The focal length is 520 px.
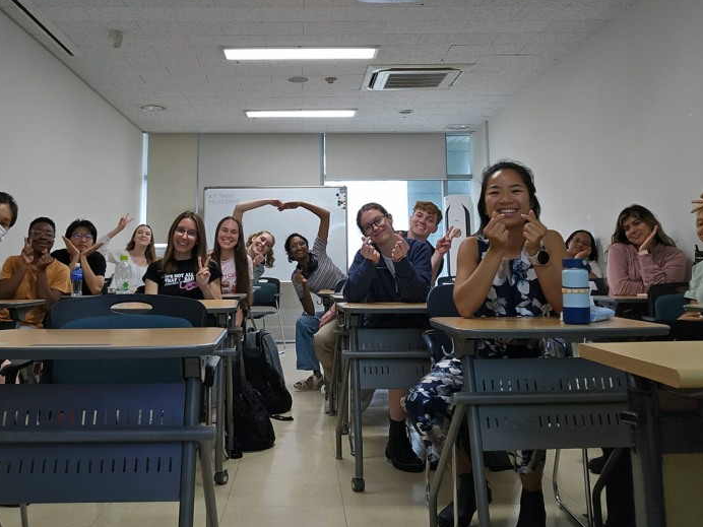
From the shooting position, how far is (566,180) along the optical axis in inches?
211

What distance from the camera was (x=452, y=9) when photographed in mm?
3998

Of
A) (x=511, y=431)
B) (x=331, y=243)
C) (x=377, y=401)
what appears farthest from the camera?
(x=331, y=243)

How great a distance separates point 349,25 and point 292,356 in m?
3.56

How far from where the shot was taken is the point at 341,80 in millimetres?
5299

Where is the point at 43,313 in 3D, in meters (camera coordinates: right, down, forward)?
(-2.07, 0.33, 3.28)

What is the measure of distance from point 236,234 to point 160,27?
1904mm

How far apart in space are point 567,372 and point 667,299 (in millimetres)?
2187

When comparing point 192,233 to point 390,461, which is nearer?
point 390,461

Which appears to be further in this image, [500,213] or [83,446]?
[500,213]

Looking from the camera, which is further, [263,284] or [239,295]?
[263,284]

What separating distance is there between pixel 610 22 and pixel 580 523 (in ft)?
13.3

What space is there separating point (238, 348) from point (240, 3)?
253 centimetres

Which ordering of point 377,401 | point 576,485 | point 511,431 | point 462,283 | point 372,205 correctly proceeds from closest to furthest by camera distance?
point 511,431 → point 462,283 → point 576,485 → point 372,205 → point 377,401

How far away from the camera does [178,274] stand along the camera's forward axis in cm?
292

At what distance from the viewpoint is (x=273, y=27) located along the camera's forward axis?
413 centimetres

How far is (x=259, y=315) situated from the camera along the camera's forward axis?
14.9ft

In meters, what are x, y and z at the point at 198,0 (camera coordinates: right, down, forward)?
(-1.11, -1.90, 3.63)

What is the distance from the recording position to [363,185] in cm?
743

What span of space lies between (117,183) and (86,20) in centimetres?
256

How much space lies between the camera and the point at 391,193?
24.8 feet

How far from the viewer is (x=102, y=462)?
3.68ft

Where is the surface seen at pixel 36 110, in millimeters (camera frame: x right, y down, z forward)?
(-2697, -1314, 4159)
